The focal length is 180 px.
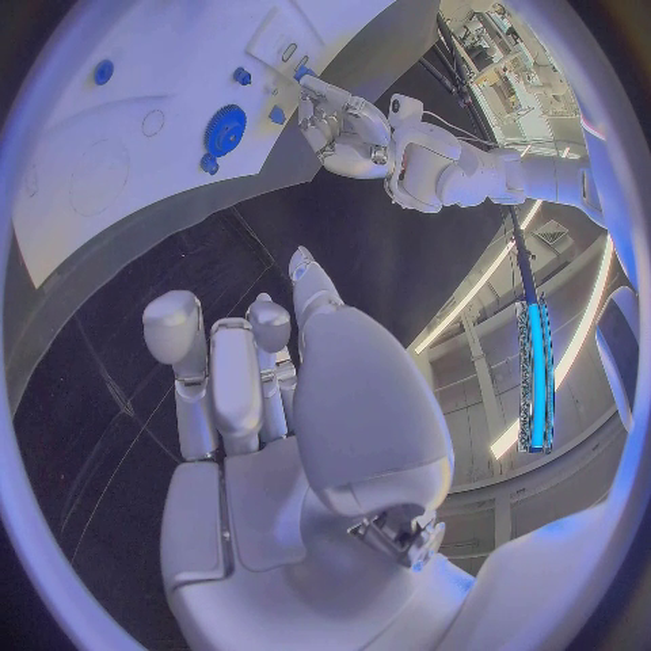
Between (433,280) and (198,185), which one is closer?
(198,185)

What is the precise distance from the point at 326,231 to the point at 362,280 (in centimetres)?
34.4

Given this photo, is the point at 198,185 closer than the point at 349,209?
Yes

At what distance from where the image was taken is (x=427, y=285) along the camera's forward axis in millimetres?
1114

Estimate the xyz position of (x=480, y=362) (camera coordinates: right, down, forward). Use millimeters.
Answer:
(2118, 395, 1816)

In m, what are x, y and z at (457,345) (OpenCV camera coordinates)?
(2.264, 0.262, 2.469)

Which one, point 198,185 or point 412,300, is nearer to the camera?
point 198,185

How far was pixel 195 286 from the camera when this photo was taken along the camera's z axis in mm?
677

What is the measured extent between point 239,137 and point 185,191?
0.324 feet

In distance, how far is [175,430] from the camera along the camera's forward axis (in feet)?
1.650

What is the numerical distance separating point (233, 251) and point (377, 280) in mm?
868

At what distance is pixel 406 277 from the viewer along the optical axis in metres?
1.108

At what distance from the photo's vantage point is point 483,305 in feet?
7.503

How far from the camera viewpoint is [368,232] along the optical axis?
1006mm

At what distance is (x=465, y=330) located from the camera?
226.1 centimetres

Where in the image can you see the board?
[82,189]

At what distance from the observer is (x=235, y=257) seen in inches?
32.84

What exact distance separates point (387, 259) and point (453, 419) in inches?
97.37
